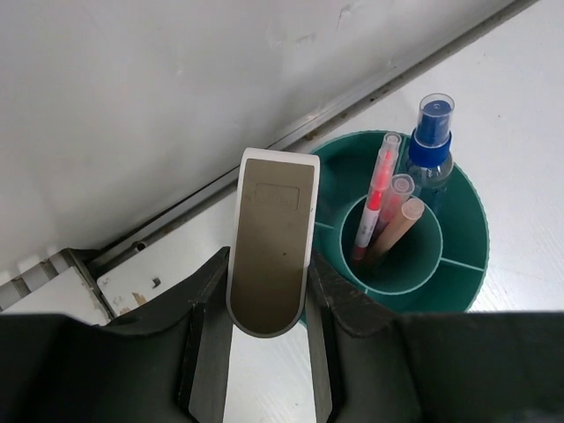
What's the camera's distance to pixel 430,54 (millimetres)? 347 millimetres
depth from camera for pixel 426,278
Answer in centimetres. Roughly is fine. 20 centimetres
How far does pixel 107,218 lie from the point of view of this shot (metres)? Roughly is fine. 0.30 metres
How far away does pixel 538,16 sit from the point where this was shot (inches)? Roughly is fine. 13 inches
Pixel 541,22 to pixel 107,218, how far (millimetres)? 450 millimetres
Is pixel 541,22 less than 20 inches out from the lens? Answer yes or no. yes
